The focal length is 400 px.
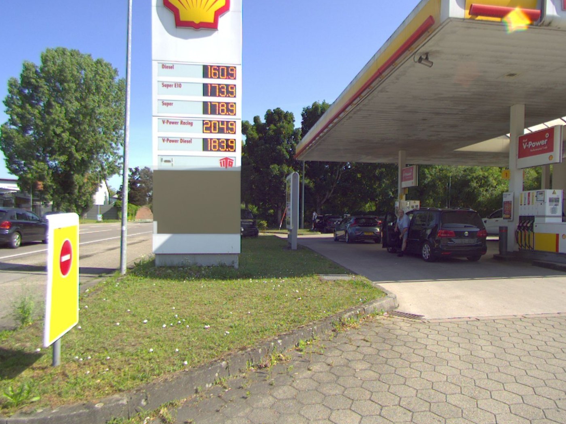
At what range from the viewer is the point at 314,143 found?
70.9 feet

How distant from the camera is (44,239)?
3090 mm

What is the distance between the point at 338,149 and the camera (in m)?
23.5

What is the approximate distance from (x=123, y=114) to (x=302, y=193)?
34.3m

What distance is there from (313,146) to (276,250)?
11.6m

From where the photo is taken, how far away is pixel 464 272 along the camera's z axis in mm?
8571

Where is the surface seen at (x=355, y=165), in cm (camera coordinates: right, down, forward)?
(742, -453, 4081)

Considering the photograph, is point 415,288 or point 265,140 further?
point 265,140

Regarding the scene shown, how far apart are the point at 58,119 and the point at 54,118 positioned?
1.93 ft

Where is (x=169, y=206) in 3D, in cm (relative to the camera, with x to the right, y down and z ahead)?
(-261, -13, 931)

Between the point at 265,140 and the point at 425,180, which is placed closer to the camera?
the point at 425,180

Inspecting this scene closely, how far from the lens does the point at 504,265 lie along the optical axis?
30.9ft

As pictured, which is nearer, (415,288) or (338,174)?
(415,288)

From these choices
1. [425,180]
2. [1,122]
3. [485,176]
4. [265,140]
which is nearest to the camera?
[485,176]

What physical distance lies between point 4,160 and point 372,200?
55814 millimetres

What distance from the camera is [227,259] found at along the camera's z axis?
9084 mm

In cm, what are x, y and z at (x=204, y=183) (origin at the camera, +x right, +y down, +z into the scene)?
(-181, -63, 939)

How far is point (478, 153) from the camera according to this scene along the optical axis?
2408cm

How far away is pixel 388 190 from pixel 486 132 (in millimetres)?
19645

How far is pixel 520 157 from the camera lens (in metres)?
12.2

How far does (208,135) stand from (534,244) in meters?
9.60

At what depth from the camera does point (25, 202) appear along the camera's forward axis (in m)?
68.2

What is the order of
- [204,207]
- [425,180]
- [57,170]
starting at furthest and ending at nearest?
1. [57,170]
2. [425,180]
3. [204,207]
